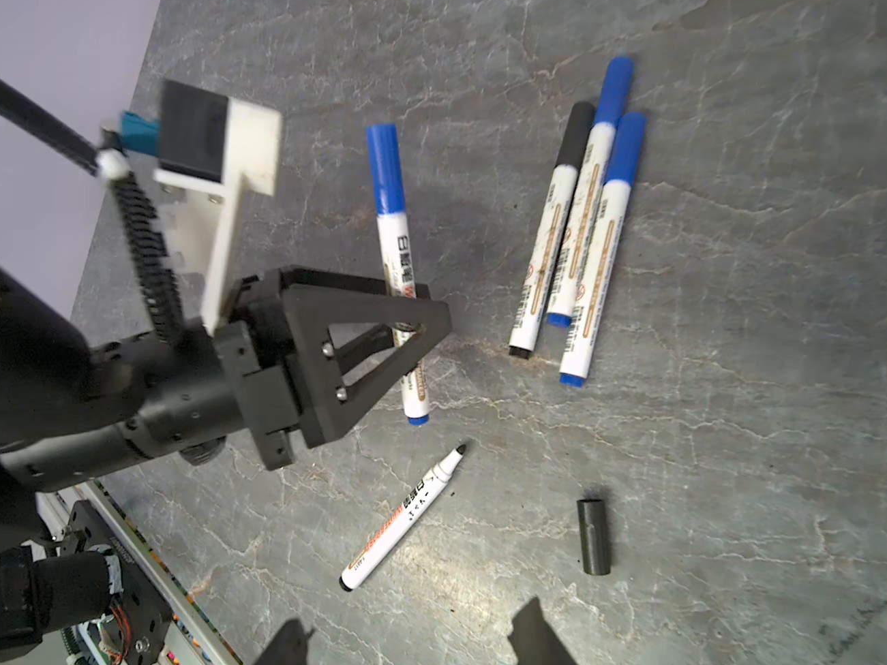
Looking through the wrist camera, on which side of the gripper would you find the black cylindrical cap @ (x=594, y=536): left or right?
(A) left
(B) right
B
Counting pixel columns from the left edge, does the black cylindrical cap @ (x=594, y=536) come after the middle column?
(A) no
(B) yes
B
